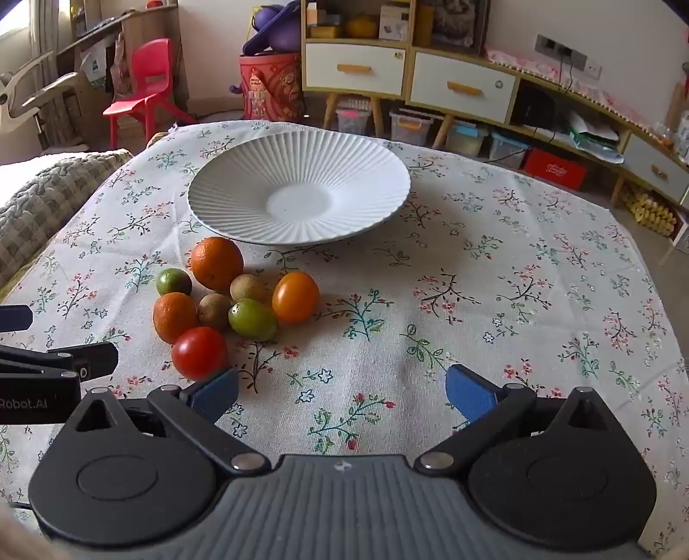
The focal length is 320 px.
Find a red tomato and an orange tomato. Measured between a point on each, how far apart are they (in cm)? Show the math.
Red tomato: at (199, 352), depth: about 17.7 cm
Orange tomato: at (296, 297), depth: about 21.2 cm
Gap across the image: about 6.4 cm
Depth gap = 21.2 - 17.7 = 3.5 cm
Distance = sqrt(gap across the image^2 + depth gap^2) = sqrt(6.4^2 + 3.5^2) = 7.3 cm
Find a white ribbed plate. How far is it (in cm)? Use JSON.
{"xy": [297, 190], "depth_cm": 32.4}
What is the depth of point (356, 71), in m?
0.940
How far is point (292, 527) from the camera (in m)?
0.039
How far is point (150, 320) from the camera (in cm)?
21.8
